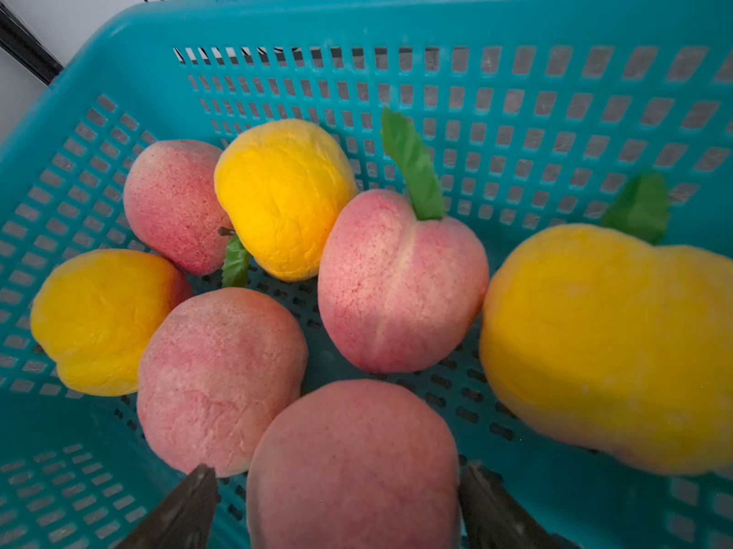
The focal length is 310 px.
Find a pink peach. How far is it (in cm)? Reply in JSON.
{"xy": [353, 455], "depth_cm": 8.8}
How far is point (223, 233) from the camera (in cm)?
17.0
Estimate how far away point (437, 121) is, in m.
0.14
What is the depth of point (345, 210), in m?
0.13
